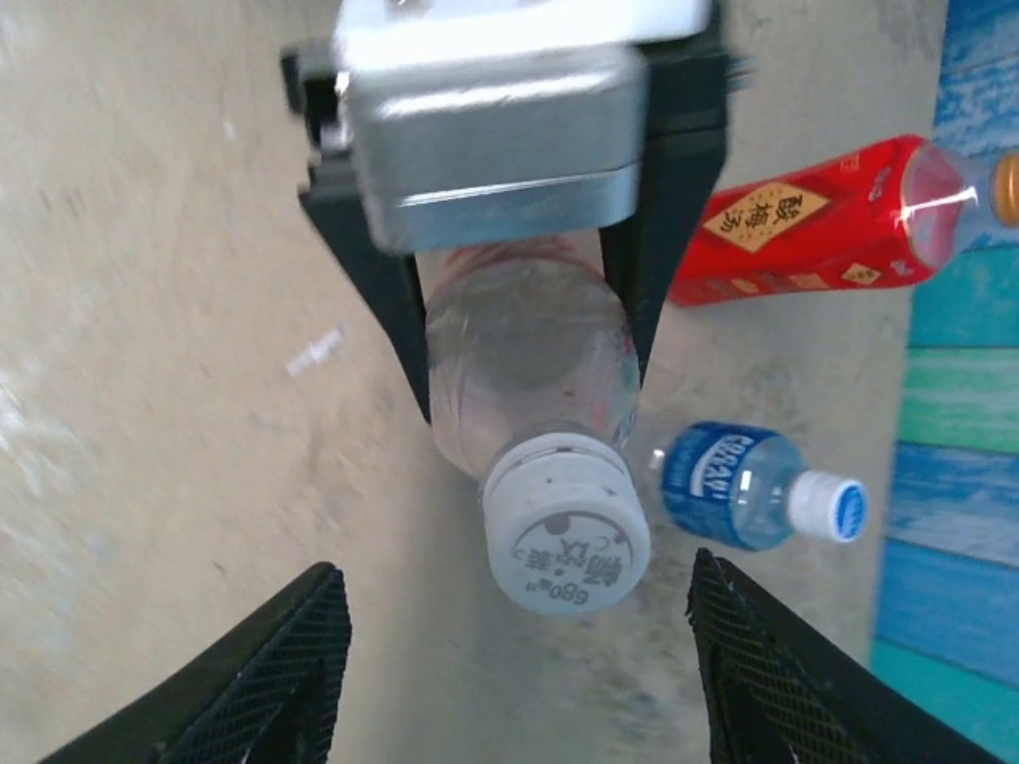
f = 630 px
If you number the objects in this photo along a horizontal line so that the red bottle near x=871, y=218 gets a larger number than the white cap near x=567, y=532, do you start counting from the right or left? left
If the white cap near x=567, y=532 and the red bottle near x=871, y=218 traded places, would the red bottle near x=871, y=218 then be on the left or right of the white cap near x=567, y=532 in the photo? left
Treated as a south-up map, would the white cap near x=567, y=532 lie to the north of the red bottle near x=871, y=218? yes
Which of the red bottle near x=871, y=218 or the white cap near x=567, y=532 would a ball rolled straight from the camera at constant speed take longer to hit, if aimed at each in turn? the red bottle
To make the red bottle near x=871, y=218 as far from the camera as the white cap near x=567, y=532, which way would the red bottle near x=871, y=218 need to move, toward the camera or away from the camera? toward the camera
